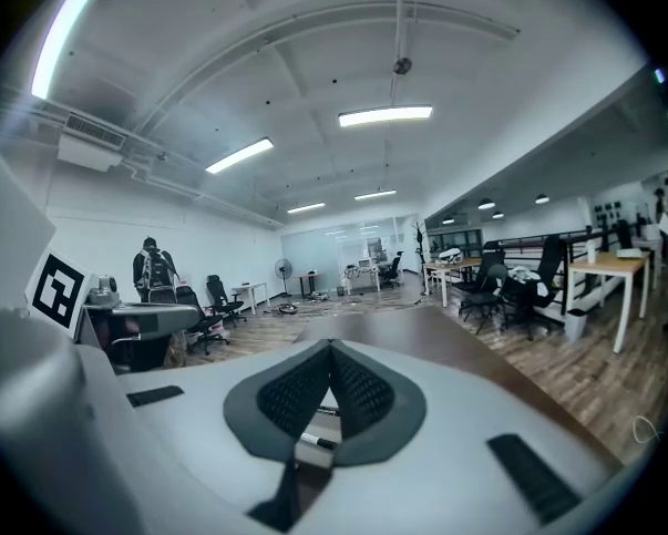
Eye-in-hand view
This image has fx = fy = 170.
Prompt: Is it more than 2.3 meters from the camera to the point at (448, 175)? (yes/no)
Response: yes

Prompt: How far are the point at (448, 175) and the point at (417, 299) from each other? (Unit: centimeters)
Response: 287 centimeters

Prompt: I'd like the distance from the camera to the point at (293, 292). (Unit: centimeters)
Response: 580 centimeters

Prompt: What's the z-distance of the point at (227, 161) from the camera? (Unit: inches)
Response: 74 inches

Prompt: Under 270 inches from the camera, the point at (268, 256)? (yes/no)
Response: yes

